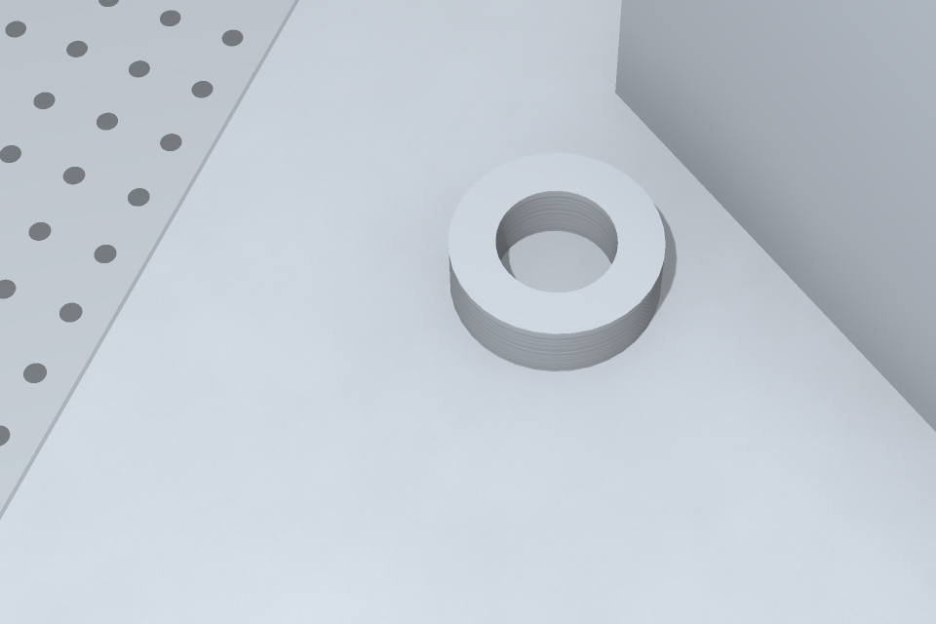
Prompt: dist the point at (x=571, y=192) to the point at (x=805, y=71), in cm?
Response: The direct distance between the point at (x=571, y=192) and the point at (x=805, y=71) works out to 8.2 centimeters.

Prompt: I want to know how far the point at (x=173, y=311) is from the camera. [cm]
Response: The range from the camera to the point at (x=173, y=311) is 57.0 centimeters.

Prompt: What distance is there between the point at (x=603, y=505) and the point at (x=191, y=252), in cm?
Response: The straight-line distance between the point at (x=603, y=505) and the point at (x=191, y=252) is 13.4 centimeters.

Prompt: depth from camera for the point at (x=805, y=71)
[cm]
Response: Looking through the camera, the point at (x=805, y=71) is about 50.8 centimeters away.

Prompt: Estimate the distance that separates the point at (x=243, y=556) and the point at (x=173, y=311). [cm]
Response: The point at (x=243, y=556) and the point at (x=173, y=311) are 7.6 centimeters apart.

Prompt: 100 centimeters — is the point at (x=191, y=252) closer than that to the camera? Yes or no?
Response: yes

